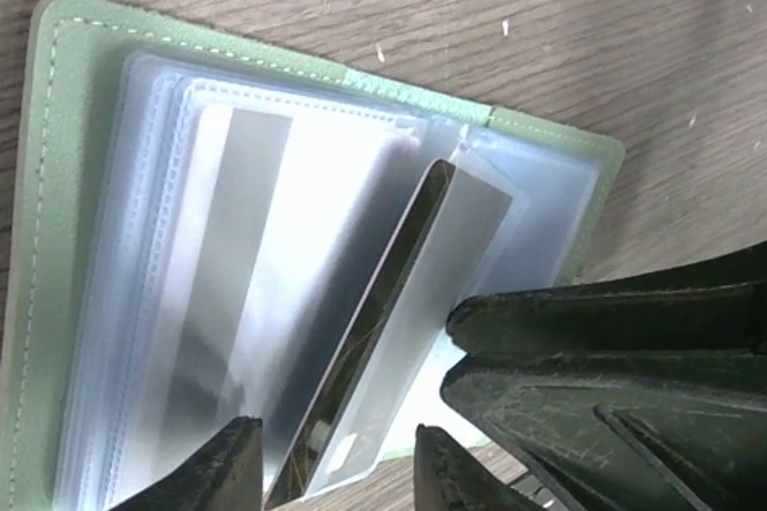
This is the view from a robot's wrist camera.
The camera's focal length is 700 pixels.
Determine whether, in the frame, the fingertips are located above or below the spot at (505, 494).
above

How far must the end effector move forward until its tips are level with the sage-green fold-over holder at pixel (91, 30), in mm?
21 mm

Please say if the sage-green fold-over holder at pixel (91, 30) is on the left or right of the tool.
left

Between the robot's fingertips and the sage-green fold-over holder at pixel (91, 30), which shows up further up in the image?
the sage-green fold-over holder at pixel (91, 30)

